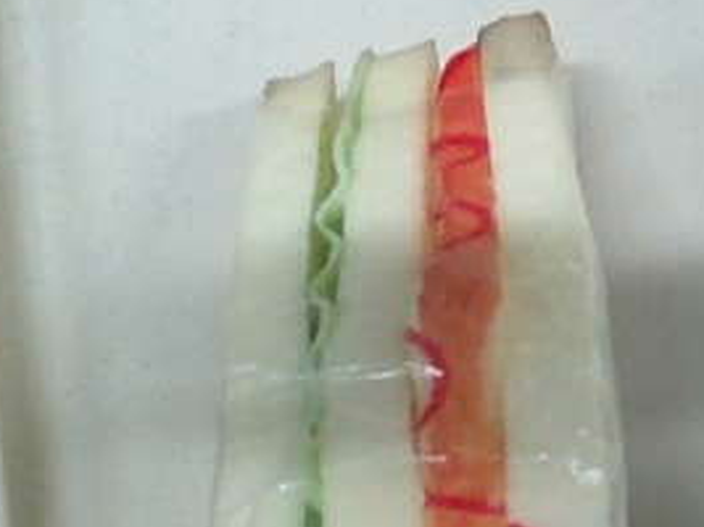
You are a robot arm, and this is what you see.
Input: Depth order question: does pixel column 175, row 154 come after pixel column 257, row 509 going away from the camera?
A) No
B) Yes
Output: B
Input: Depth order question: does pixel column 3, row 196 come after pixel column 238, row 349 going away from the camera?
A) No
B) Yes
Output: B
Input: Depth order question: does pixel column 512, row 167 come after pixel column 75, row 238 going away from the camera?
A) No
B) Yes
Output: A
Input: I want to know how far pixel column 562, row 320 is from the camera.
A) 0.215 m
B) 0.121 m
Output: B
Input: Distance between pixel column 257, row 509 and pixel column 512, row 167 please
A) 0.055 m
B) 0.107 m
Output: A
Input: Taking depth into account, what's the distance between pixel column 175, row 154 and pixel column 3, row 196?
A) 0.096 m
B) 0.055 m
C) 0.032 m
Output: C
